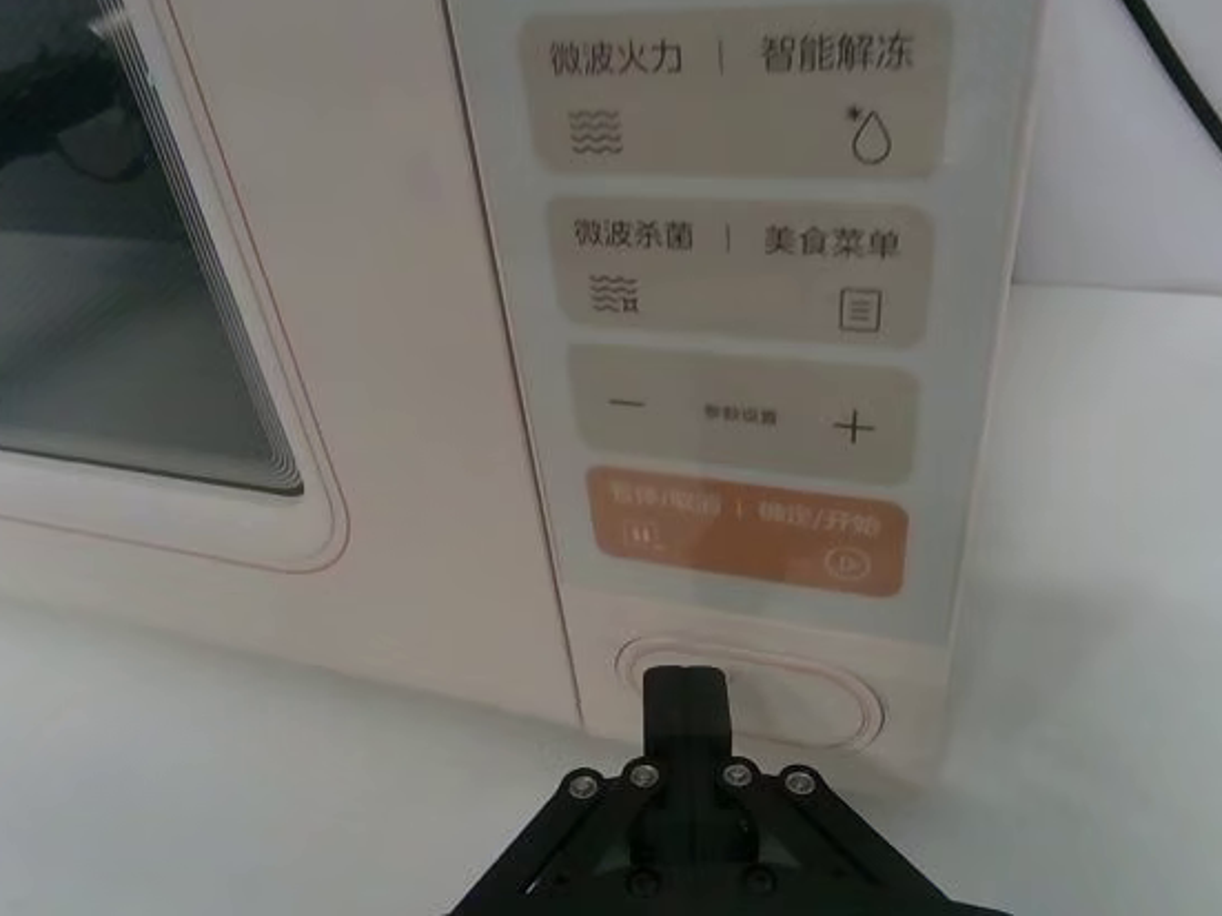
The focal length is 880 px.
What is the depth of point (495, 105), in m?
0.130
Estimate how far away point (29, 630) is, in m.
0.280
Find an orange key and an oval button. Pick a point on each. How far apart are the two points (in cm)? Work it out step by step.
Orange key: pixel (746, 533), depth ≈ 16.1 cm
Oval button: pixel (819, 695), depth ≈ 17.9 cm
Offset across the image ≈ 4.0 cm
Depth offset = 17.9 − 16.1 = 1.8 cm
Total distance = √(offset across the image² + depth offset²) = √(4.0² + 1.8²) = 4.4 cm
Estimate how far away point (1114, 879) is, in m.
0.189
